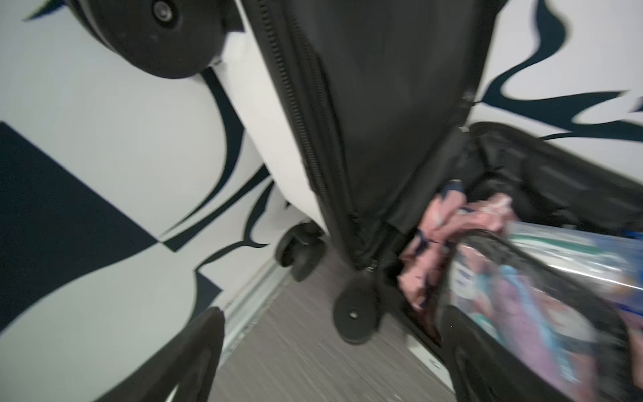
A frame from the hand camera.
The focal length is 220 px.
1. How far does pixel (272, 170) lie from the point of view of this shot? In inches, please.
9.1 inches or so.
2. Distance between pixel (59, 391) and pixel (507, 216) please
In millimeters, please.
Estimated: 535 millimeters.
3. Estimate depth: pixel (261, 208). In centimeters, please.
About 33.2 centimeters from the camera.
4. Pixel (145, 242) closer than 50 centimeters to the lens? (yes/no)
Yes.
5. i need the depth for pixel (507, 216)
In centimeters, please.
It's about 32.2 centimeters away.
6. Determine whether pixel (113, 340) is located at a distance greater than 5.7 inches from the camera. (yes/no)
Yes.
